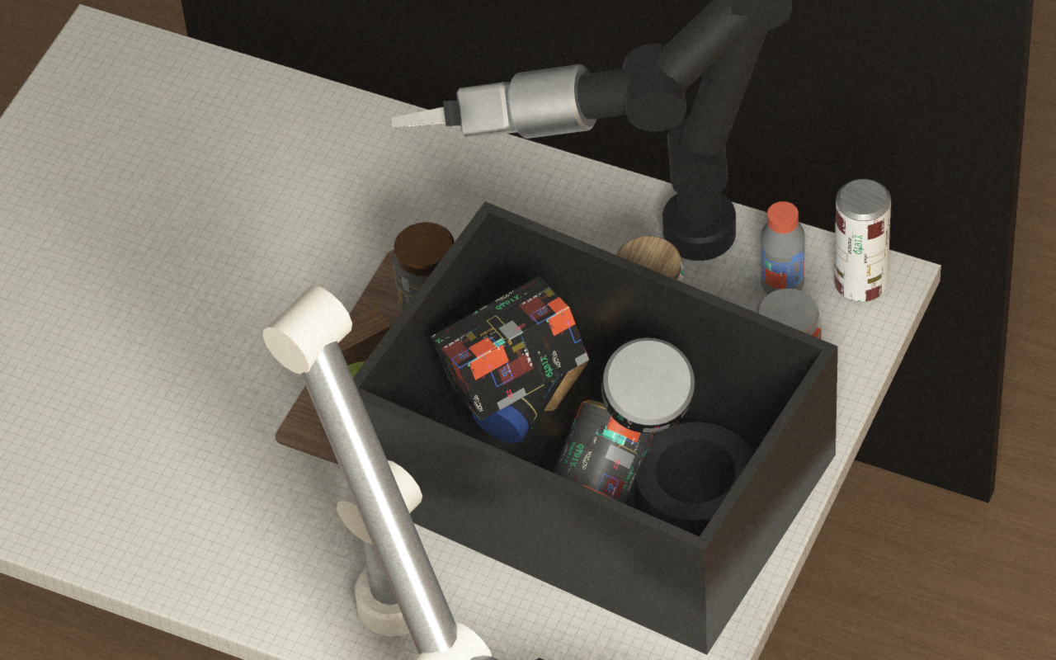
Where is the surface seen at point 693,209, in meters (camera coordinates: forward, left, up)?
(3.652, -0.164, 0.120)

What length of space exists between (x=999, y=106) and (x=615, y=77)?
51.4cm

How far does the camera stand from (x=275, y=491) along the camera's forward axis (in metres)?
3.545

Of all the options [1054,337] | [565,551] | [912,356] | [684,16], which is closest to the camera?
[565,551]

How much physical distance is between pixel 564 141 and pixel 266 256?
0.522 metres

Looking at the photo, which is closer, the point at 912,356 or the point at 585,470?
the point at 585,470

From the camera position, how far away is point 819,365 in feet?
11.119

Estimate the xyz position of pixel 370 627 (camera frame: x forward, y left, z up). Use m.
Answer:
(3.430, 0.147, -0.278)

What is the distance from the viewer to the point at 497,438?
11.529 ft

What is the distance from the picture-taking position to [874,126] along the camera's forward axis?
3883mm

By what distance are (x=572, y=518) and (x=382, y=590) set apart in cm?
19.4

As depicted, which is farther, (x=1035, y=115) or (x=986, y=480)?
(x=1035, y=115)

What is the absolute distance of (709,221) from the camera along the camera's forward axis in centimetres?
367.0

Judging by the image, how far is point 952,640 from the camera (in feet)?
13.756

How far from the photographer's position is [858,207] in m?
3.553

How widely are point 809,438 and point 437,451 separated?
13.77 inches

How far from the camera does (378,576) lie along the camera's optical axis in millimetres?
3380
